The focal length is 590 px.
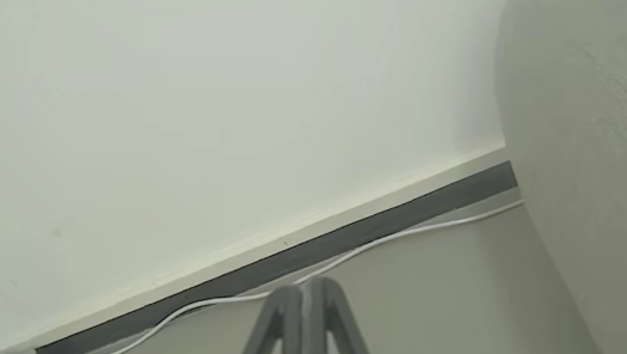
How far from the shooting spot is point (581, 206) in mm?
356

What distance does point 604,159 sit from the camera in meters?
0.32

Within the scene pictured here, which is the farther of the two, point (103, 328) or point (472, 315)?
point (103, 328)

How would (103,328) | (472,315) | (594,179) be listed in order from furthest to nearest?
(103,328)
(472,315)
(594,179)

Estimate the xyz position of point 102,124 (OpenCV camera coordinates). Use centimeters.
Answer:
(-25.2, -6.1, 70.3)

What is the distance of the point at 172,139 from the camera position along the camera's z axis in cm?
71.9

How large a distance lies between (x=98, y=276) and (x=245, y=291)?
0.706 ft

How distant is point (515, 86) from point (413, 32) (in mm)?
233

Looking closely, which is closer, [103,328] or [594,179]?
[594,179]

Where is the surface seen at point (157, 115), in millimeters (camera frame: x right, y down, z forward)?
(-185, -71, 700)

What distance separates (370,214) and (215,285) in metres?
0.25

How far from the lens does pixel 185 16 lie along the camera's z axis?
0.64 metres

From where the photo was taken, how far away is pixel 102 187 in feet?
2.47

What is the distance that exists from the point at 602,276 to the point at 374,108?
0.40 m

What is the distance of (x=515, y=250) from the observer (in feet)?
2.31

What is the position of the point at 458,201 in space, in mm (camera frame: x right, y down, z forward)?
(189, 34, 790)

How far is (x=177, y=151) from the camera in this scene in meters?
0.73

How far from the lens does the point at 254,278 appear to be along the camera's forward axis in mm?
844

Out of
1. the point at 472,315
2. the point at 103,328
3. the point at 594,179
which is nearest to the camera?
the point at 594,179

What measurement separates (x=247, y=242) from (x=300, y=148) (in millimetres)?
167

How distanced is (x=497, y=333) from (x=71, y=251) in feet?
1.88

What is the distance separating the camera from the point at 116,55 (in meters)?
0.66
